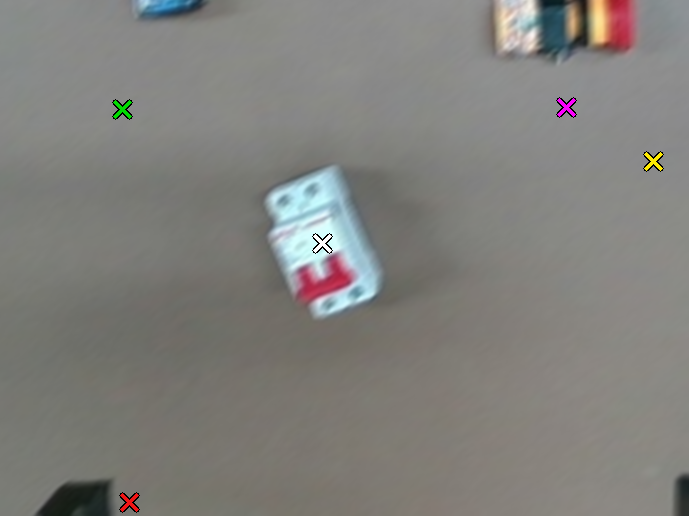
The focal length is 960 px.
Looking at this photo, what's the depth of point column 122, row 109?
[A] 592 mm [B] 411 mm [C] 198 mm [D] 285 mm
[A] 592 mm

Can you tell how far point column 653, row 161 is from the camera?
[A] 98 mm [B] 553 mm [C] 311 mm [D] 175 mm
[B] 553 mm

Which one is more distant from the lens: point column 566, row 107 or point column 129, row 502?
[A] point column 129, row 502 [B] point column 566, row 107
[A] point column 129, row 502

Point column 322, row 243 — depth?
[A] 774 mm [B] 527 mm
[B] 527 mm

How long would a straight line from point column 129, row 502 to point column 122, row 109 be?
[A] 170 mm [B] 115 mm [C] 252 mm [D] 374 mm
[C] 252 mm

